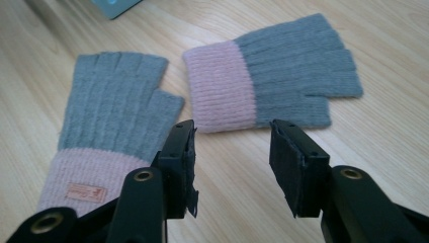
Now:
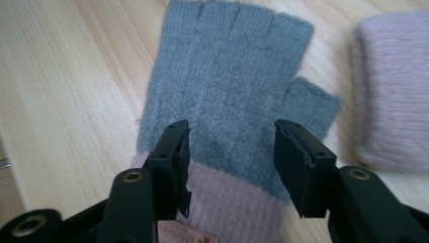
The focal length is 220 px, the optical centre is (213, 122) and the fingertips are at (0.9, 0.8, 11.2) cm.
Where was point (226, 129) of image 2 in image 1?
[112, 126]
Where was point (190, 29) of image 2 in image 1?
[90, 72]
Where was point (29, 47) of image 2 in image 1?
out of view
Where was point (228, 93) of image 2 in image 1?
[113, 105]
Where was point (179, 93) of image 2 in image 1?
[83, 111]
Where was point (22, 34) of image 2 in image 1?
out of view
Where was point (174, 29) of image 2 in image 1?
[80, 73]
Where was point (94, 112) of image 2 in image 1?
[29, 135]
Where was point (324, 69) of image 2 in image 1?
[175, 82]
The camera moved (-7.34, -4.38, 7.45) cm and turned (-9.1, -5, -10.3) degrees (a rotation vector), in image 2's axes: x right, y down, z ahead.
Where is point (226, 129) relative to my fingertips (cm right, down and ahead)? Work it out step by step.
In image 1: (112, 126)
Lens distortion: small
Without the rotation = (112, 126) rotated by (9.1, 5, 10.3) degrees = (137, 75)
Disparity in x = 137 - 226 = -89 px
Pixels from centre = 137 - 213 = -76 px
Depth = (focal length × move right - pixels from centre × move ahead) / disparity = (220 × (-7.34) - (-76) × 7.45) / (-89) = (-1614.8 - (-566.2)) / (-89) = -1048.6 / (-89) = 11.8 cm
Right of the camera = (x - centre x) × depth / focal length = (226 - 213) × 11.8 / 220 = 0.7 cm
Down from the camera = (y - centre y) × depth / focal length = (129 - 122) × 11.8 / 220 = 0.4 cm
Offset = (right, down, depth) - fingertips = (0.7, 0.4, 11.8) - (0.9, 0.8, 11.2) = (-0.2, -0.4, 0.6) cm
Would the fingertips close on that exact spot? maybe
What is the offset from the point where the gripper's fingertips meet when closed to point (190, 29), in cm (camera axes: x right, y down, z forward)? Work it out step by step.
In image 1: (90, 72)
Lens distortion: small
Without the rotation = (90, 72) rotated by (9.1, 5, 10.3) degrees = (122, 16)
Disparity in x = 122 - 190 = -68 px
Pixels from centre = 122 - 213 = -91 px
Depth = (focal length × move right - pixels from centre × move ahead) / disparity = (220 × (-7.34) - (-91) × 7.45) / (-68) = (-1614.8 - (-677.95)) / (-68) = -936.85 / (-68) = 13.8 cm
Right of the camera = (x - centre x) × depth / focal length = (190 - 213) × 13.8 / 220 = -1.4 cm
Down from the camera = (y - centre y) × depth / focal length = (29 - 122) × 13.8 / 220 = -5.8 cm
Offset = (right, down, depth) - fingertips = (-1.4, -5.8, 13.8) - (0.9, 0.8, 11.2) = (-2.3, -6.6, 2.6) cm
Would the fingertips close on that exact spot? no
